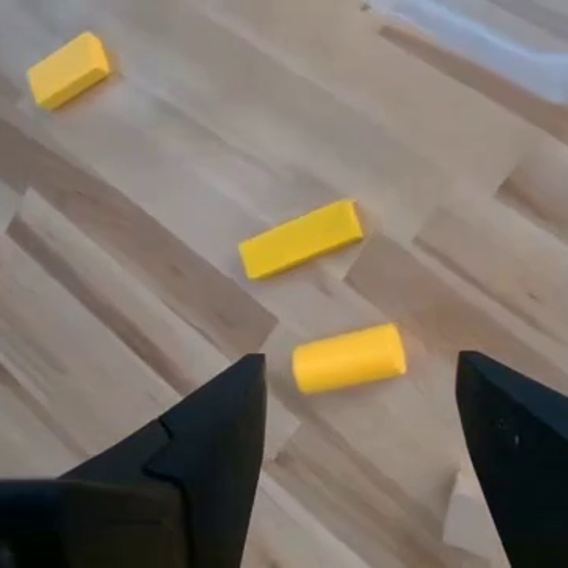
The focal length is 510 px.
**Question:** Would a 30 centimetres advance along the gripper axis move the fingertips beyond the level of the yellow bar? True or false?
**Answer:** true

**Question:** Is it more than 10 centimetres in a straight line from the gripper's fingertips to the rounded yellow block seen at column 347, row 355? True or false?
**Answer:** true

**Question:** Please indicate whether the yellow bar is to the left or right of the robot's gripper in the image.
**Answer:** left

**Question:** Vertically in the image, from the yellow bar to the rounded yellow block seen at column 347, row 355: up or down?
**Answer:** down

